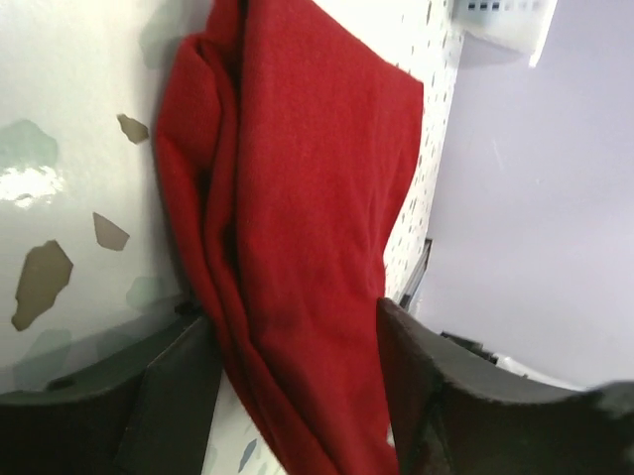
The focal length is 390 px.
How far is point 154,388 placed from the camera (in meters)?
0.08

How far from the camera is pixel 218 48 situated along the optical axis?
0.11 meters

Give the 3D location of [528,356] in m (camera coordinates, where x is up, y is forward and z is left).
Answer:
(-0.255, 0.813, -0.453)

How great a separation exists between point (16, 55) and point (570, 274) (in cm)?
84.2

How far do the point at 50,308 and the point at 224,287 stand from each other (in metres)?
0.05

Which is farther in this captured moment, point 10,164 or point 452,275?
point 452,275

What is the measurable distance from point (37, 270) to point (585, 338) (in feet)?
2.98

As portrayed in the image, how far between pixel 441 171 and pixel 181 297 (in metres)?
0.68

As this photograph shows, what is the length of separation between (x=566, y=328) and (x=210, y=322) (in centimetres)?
84.2

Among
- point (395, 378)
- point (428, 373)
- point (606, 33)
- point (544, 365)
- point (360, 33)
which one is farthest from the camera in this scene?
point (544, 365)

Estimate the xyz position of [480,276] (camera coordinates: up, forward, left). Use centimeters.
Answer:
(-8.0, 79.5, -34.0)

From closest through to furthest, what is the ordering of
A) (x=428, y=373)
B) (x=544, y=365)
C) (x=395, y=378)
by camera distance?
(x=428, y=373), (x=395, y=378), (x=544, y=365)

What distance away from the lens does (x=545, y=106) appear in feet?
2.07

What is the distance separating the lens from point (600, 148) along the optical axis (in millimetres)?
622

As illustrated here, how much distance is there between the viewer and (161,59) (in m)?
0.10

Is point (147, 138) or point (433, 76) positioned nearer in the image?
point (147, 138)

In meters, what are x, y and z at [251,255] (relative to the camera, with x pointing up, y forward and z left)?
(-0.006, 0.127, 0.021)

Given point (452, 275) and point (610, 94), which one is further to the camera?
point (452, 275)

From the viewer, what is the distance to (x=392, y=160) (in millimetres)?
260

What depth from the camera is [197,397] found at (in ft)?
0.35

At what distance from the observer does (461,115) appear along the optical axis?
26.90 inches

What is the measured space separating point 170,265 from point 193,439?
53 mm

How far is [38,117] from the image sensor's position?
81 mm
